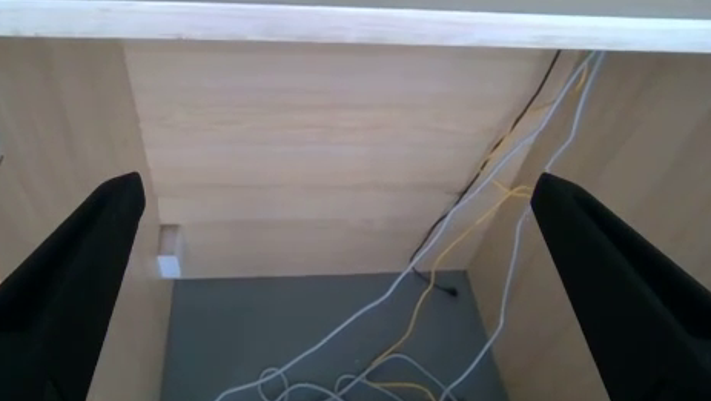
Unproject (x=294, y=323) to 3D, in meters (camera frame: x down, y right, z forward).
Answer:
(0.295, -0.149, 1.203)

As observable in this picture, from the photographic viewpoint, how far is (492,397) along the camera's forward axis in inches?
46.17

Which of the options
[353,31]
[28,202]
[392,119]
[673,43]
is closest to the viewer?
[353,31]

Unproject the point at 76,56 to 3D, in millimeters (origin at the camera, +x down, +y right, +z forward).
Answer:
(-164, -319, 555)

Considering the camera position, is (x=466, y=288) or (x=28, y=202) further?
(x=466, y=288)

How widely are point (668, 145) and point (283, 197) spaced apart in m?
0.668

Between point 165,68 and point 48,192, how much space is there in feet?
1.327

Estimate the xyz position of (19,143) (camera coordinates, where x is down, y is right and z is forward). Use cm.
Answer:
(-4.6, -27.3, 38.9)

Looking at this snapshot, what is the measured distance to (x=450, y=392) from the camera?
1.158 m

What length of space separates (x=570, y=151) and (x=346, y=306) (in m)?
0.610

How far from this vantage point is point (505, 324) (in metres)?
1.181

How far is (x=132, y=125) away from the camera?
818 millimetres

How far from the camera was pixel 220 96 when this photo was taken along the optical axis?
85.6cm

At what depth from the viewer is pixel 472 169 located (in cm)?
109.8

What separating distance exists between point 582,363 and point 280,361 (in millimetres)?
609

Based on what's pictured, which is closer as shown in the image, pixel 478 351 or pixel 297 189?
pixel 297 189

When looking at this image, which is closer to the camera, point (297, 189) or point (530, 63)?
point (530, 63)

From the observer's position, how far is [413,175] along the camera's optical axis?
108.3 cm

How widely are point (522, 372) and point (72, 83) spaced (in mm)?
1018

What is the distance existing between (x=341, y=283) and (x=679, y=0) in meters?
1.089

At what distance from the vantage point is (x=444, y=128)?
0.999 m

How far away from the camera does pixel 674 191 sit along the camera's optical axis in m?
0.758

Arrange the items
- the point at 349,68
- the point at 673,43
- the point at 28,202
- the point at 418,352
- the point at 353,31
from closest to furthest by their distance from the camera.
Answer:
the point at 353,31 → the point at 673,43 → the point at 28,202 → the point at 349,68 → the point at 418,352
